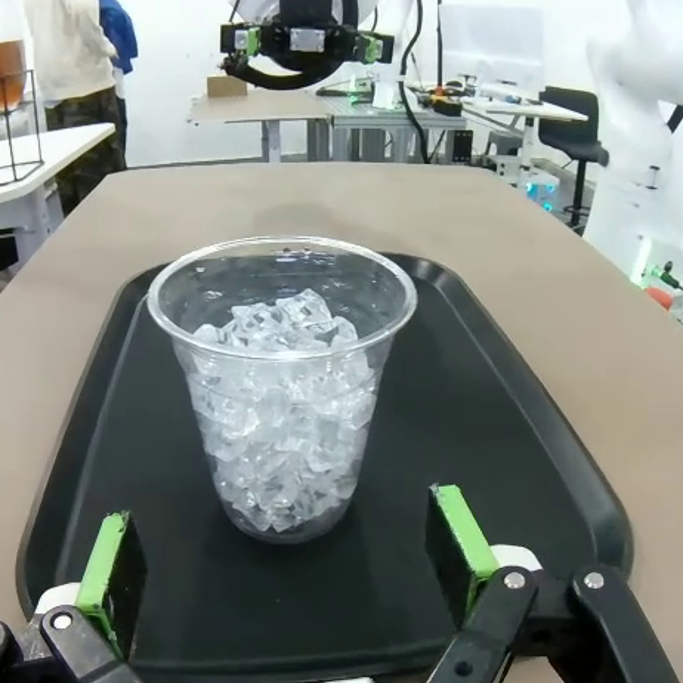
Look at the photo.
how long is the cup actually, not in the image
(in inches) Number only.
4.4
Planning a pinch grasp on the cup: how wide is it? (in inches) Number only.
2.9
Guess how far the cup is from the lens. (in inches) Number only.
6.5
